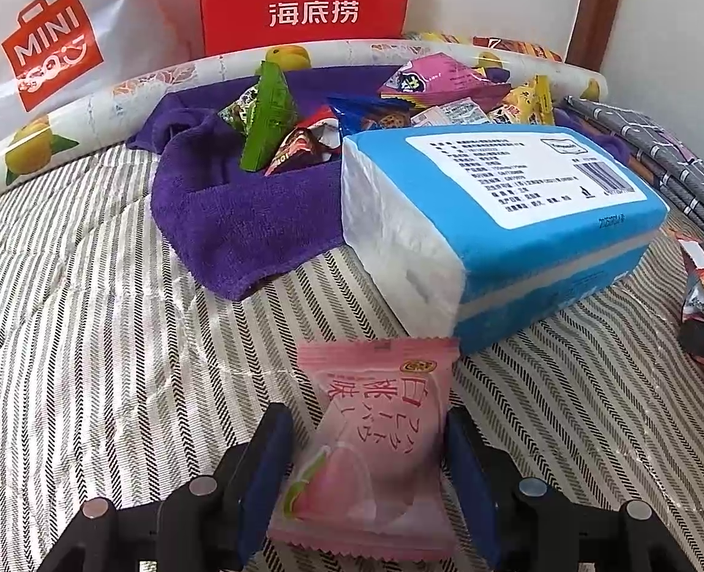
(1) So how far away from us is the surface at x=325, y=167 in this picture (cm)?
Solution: 16.5 cm.
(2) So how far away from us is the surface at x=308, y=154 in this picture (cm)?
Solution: 20.5 cm.
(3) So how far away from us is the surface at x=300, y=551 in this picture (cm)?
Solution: 9.0 cm.
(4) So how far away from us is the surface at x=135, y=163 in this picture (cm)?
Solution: 25.7 cm.
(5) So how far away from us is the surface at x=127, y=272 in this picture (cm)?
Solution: 17.1 cm.
